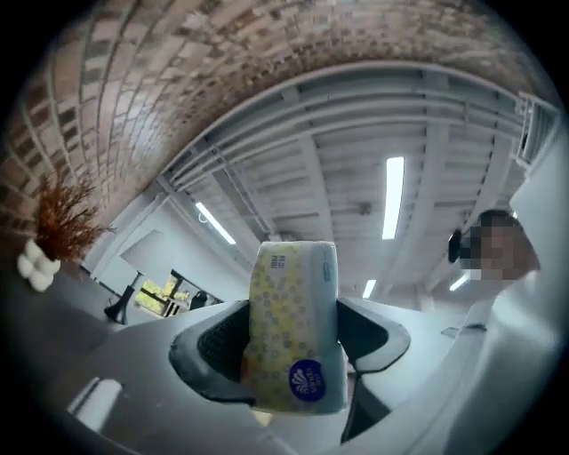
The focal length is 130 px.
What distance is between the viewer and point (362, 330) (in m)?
0.070

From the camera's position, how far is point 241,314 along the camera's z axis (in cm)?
8.8

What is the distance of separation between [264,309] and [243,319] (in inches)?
0.72

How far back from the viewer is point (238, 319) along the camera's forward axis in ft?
0.276

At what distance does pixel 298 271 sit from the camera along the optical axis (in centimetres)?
10.2

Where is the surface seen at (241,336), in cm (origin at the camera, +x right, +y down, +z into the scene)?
(-3.5, 8.4, 8.5)

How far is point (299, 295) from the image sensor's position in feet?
0.317

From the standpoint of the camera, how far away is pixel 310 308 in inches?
3.67

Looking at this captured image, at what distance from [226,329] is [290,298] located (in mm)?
51

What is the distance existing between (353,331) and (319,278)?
49 millimetres

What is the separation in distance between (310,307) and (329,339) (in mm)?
32

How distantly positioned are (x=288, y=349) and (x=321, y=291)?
0.052 metres

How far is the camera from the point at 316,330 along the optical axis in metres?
0.086

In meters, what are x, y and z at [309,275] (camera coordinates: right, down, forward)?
(0.019, 0.037, 0.100)

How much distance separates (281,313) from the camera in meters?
0.095

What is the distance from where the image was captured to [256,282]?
4.09 inches

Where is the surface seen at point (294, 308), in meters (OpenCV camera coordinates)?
(0.007, 0.062, 0.094)
